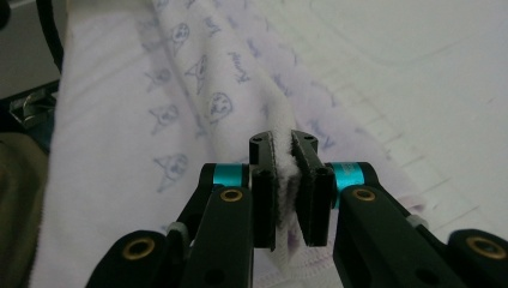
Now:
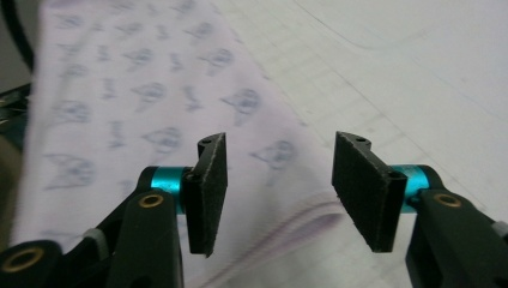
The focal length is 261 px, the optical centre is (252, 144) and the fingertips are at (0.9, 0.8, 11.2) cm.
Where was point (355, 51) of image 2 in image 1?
[373, 66]
